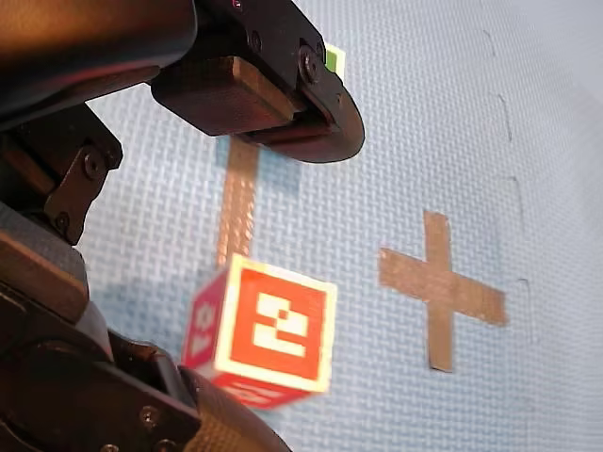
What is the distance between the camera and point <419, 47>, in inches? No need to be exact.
I'd say 12 in.
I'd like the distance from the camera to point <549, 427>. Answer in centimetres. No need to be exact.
It's about 25 cm away.
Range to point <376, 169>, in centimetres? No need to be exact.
Approximately 26 cm.
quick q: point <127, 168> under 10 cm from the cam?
Nope
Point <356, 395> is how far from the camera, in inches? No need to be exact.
Around 8 in.
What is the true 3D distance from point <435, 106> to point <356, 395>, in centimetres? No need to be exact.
About 16 cm.
